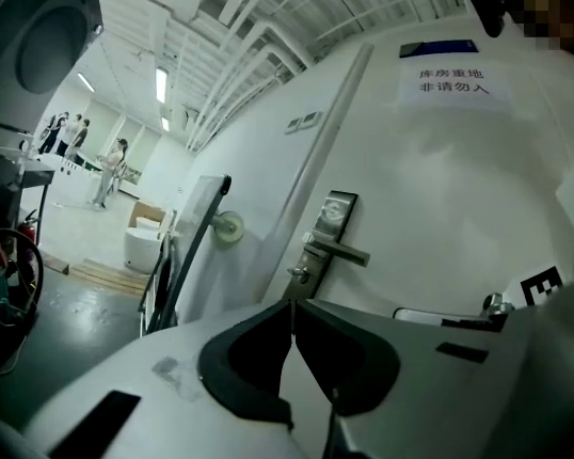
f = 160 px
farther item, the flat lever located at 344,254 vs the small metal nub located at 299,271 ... the small metal nub
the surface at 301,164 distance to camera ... 50.1 cm
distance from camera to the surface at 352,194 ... 32.6 cm
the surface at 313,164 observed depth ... 47.1 cm
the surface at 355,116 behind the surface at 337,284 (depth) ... 9.3 cm
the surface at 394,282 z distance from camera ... 23.3 cm
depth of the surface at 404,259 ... 23.1 cm
